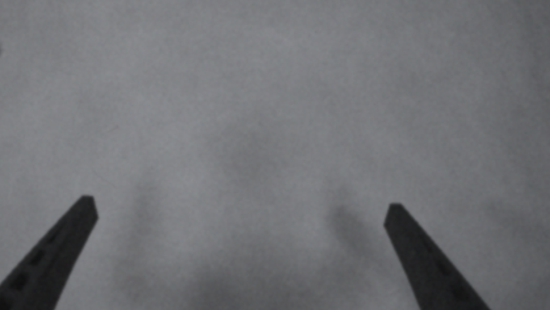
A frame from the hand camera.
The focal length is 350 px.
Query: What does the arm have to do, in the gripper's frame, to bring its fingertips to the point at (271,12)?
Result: You'd move 2.0 cm to the right, 4.6 cm up and 17.3 cm forward.
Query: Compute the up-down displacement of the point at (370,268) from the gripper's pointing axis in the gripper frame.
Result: Jog 9.1 cm down.
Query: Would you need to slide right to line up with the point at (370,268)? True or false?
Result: True.
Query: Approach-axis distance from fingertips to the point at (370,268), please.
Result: Something like 5.2 cm.
